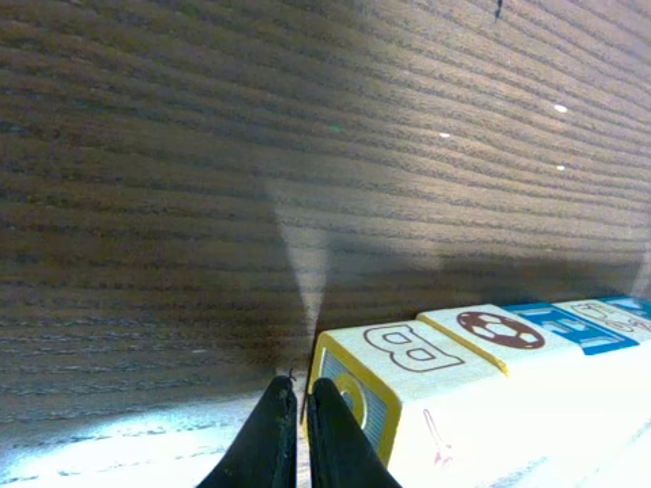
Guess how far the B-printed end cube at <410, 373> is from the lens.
4 inches
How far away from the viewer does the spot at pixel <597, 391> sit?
5 inches
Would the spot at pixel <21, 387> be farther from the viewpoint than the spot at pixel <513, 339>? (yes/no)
No
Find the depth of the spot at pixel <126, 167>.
3 inches
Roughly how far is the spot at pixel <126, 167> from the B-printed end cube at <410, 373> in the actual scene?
3 inches
